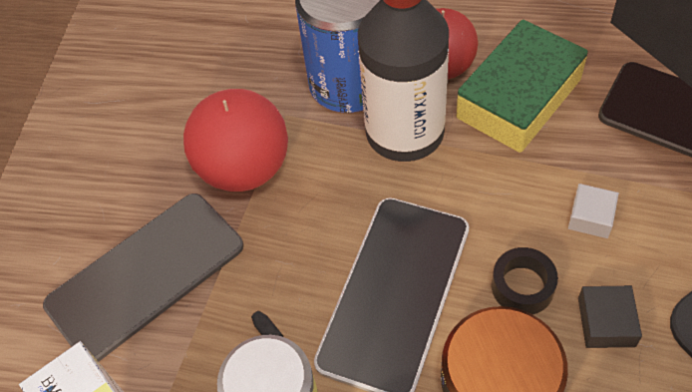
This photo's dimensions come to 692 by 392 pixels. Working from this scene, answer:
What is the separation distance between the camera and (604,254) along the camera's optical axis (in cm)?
62.8

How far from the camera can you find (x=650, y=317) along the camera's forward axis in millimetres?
597

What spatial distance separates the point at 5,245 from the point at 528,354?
1.395 ft

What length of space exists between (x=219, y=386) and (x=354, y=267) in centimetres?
19.6

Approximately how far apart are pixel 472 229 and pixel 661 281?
0.15 metres

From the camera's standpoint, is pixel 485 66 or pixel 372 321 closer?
pixel 372 321

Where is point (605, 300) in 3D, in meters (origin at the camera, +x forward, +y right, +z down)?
(0.585, 0.187, 0.075)

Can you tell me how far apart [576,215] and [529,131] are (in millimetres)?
87

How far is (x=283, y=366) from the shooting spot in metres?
0.46

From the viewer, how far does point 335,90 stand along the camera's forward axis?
0.69m

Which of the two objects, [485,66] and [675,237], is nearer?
[675,237]

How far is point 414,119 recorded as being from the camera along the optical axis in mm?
641

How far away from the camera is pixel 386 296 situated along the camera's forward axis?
61.3 centimetres

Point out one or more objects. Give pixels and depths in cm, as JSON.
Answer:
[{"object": "block", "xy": [593, 210], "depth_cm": 62.6}, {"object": "phone", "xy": [393, 299], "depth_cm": 61.1}, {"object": "sponge", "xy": [520, 85], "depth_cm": 67.9}, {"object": "bottle", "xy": [404, 69], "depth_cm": 59.2}]

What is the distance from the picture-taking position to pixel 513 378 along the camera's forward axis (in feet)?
1.78

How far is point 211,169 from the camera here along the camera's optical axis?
0.64 meters

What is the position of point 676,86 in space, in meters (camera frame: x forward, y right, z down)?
(0.703, 0.287, -0.095)

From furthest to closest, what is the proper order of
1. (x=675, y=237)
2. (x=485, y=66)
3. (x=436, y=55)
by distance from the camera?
(x=485, y=66) → (x=675, y=237) → (x=436, y=55)
